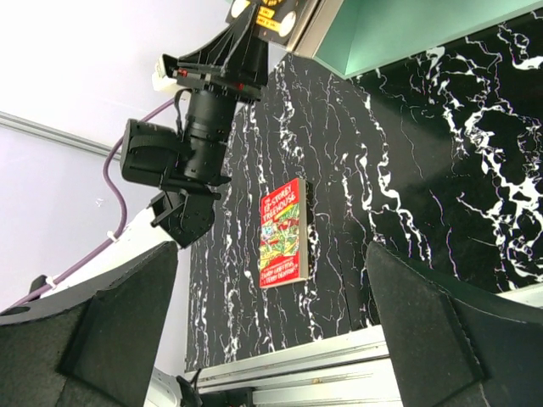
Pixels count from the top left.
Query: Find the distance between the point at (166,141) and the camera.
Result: The point at (166,141) has a depth from the camera of 0.379 meters.
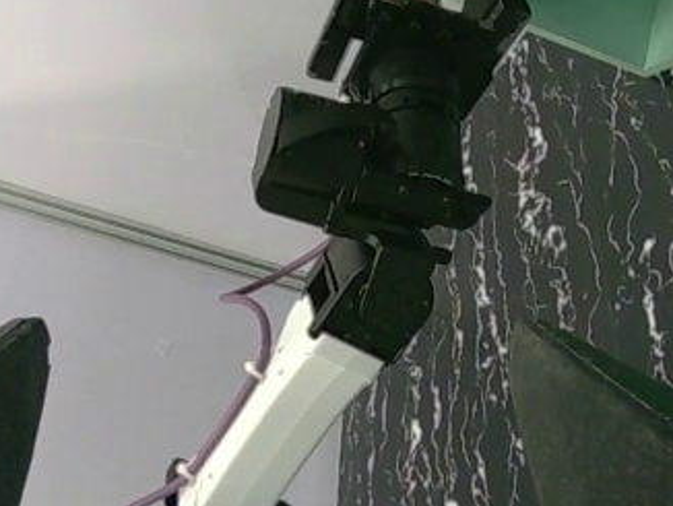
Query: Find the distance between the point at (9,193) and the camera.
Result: The point at (9,193) has a depth from the camera of 1.241 meters.
